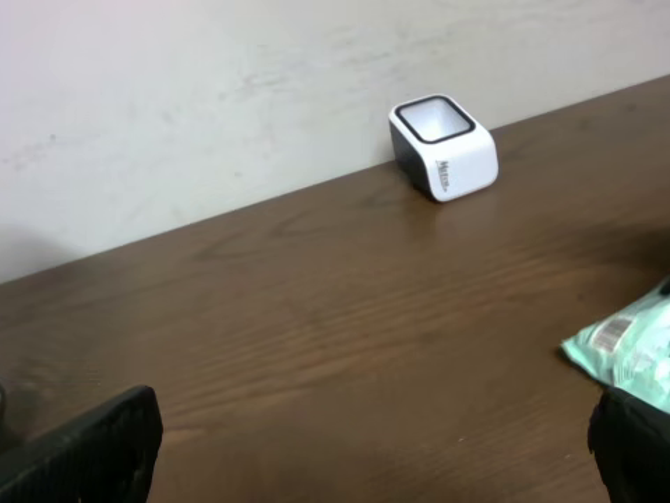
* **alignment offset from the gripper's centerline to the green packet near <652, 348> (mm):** 171 to the right, 100 down
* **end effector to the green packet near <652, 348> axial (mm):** 149
